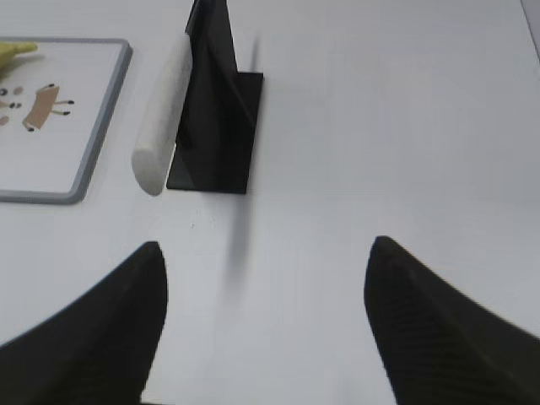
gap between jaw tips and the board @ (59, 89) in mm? 443
